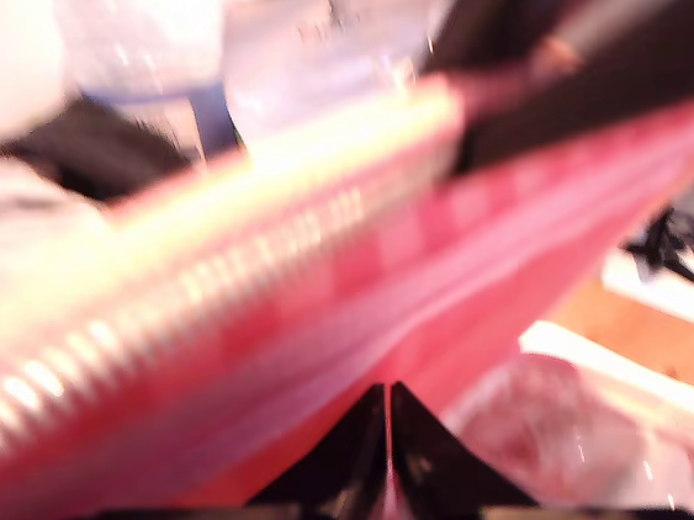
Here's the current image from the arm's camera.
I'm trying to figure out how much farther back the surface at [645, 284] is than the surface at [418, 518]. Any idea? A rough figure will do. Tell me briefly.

Approximately 943 millimeters.

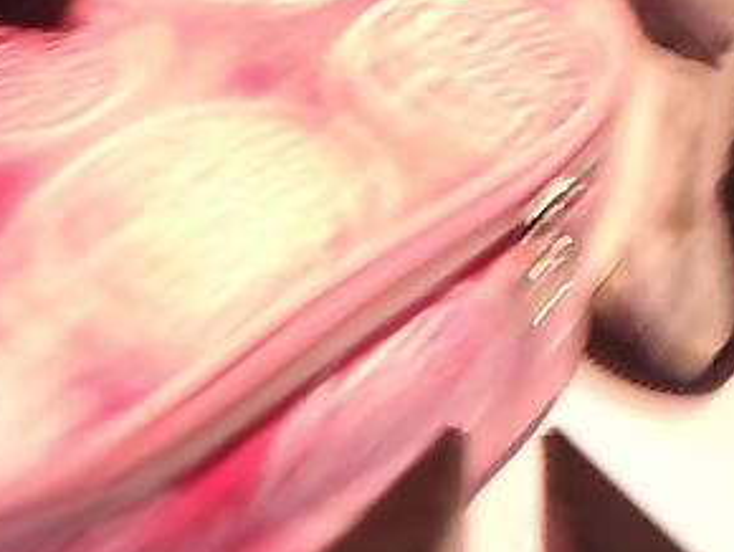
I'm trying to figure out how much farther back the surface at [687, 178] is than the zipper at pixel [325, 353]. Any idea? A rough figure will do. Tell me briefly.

Approximately 134 millimeters.

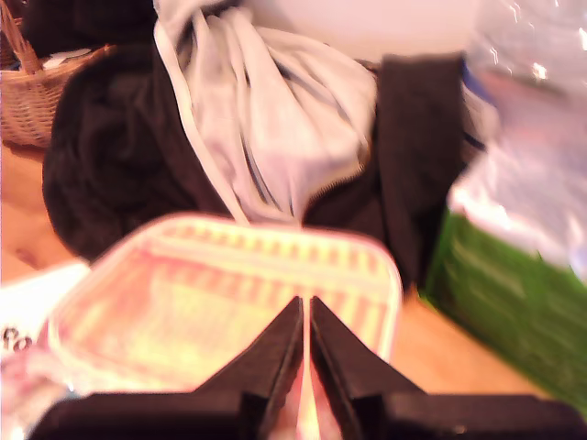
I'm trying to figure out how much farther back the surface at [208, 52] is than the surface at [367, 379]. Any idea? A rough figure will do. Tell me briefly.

Approximately 357 millimeters.

